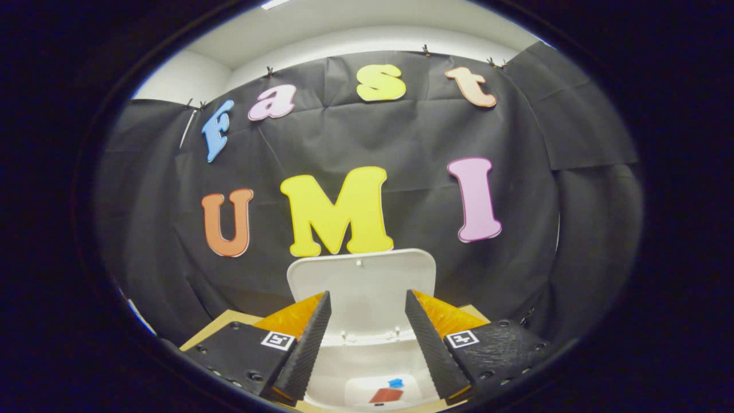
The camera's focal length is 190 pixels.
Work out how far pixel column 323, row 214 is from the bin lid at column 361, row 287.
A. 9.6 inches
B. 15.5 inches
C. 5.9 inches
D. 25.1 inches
B.
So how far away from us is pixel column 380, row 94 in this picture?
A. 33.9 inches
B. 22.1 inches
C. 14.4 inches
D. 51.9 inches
B.
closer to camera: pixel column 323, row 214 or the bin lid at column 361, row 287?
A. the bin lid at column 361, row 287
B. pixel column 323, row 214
A.
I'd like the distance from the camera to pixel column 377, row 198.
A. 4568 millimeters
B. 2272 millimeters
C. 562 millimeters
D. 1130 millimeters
C.
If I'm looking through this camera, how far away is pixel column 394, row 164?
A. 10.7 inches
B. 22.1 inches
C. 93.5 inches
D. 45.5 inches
B.
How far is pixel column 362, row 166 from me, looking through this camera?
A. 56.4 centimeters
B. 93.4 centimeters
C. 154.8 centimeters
A.
